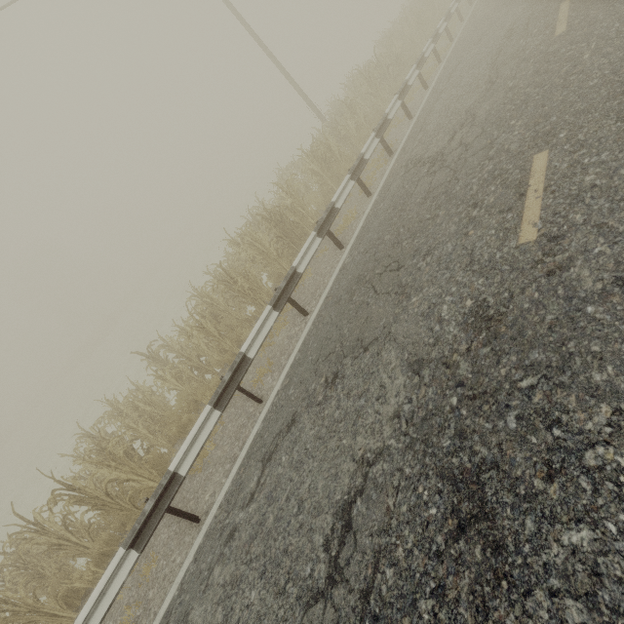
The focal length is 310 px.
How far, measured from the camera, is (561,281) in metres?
2.97

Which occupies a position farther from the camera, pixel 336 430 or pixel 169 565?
pixel 169 565

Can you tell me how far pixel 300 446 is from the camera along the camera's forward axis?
4062 millimetres

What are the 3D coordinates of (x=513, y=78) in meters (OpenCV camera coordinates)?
(4.07, -4.72, 6.31)

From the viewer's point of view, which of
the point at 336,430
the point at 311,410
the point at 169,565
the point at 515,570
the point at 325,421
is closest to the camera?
the point at 515,570

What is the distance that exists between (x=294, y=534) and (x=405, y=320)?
2.77m

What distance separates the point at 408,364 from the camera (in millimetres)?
3627

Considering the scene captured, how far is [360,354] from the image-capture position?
4348 millimetres

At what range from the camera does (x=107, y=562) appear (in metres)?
6.04

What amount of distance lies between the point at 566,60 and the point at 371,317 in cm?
559

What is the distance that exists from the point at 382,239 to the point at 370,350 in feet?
8.78

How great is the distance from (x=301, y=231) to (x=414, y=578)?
8117 millimetres

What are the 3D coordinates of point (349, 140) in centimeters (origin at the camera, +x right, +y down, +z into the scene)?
(141, -644, 1173)

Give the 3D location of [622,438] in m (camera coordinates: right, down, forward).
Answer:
(2.02, 0.82, 2.03)

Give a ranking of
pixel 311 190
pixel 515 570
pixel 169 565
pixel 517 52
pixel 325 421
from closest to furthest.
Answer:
pixel 515 570 < pixel 325 421 < pixel 169 565 < pixel 517 52 < pixel 311 190

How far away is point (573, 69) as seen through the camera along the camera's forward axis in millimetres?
5016

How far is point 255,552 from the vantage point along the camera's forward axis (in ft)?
11.5

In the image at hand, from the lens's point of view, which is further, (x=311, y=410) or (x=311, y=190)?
(x=311, y=190)

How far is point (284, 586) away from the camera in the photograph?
118 inches

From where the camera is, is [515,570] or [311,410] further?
[311,410]
